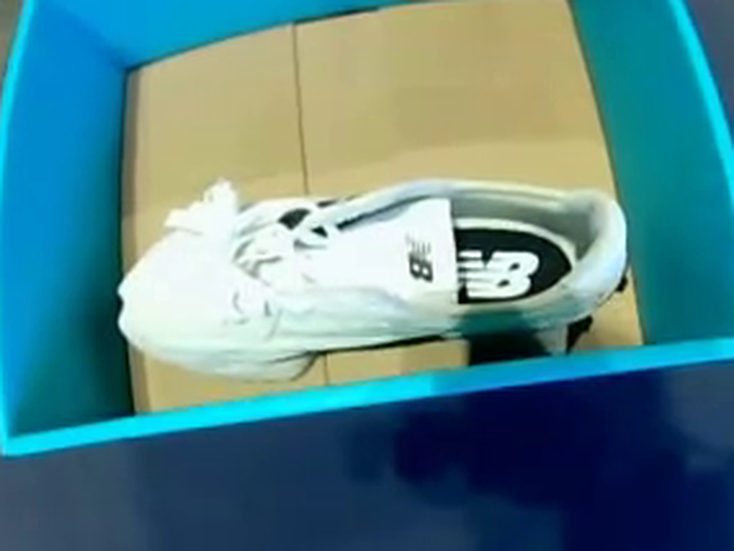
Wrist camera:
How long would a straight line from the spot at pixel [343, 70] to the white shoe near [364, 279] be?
204 mm
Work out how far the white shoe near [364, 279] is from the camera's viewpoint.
255 mm
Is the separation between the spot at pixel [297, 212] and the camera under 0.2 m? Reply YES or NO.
NO
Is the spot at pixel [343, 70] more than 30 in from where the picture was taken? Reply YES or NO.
NO
